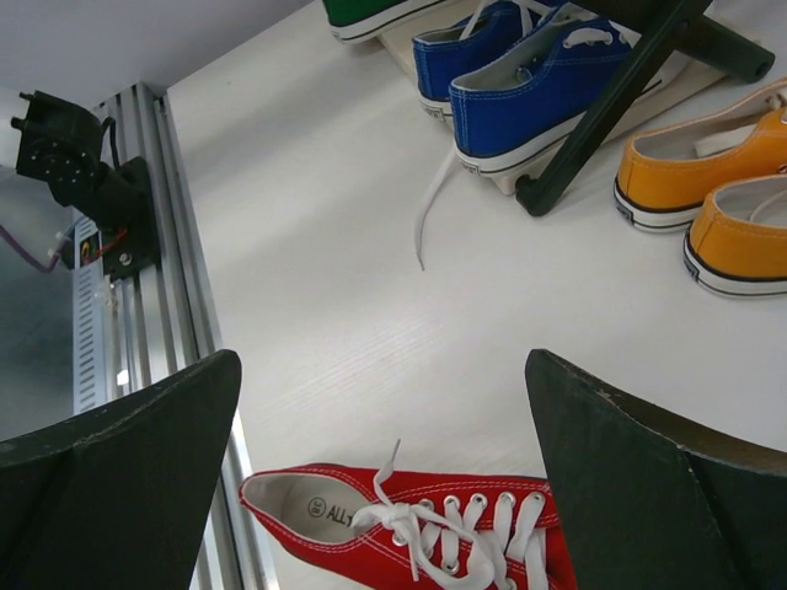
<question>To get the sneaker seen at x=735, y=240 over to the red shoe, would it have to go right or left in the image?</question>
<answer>Left.</answer>
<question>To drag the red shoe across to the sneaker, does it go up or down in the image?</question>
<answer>Up.</answer>
